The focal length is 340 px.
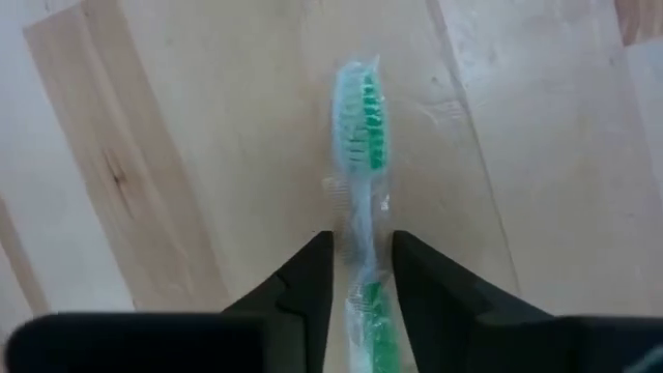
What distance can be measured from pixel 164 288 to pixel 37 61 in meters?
0.09

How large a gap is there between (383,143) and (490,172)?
0.108ft

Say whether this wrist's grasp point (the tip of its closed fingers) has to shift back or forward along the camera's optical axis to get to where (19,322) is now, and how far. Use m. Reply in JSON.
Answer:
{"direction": "forward", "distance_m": 0.024}

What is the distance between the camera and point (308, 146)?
10.3cm

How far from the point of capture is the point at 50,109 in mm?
116

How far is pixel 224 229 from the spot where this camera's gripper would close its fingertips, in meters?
0.05

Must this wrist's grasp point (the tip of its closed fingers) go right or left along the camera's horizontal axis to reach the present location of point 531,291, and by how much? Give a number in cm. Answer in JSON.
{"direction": "right", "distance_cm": 5.1}

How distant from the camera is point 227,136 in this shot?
0.11 m

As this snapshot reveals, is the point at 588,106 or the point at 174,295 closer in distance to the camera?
the point at 588,106

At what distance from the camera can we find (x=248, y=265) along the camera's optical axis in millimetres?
115

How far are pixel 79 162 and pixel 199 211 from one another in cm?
4.8

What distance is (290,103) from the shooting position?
10.4 cm

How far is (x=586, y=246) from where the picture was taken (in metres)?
0.10

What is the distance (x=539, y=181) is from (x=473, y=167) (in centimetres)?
1.9

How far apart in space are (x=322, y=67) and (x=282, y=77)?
13 mm

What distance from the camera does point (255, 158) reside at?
10.9 cm

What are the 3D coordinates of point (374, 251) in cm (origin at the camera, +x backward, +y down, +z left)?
(-10.4, 2.0, -1.3)

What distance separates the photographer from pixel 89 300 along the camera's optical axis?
0.13 m

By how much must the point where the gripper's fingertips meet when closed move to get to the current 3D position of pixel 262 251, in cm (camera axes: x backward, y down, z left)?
(-0.5, 0.3, 3.4)

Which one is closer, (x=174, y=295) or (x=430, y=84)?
(x=430, y=84)

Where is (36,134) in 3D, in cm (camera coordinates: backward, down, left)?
(-11.9, -1.9, 10.5)

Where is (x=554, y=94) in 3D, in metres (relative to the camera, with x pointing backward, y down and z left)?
(-0.093, -0.026, -0.062)

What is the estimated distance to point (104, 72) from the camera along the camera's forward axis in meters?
0.11
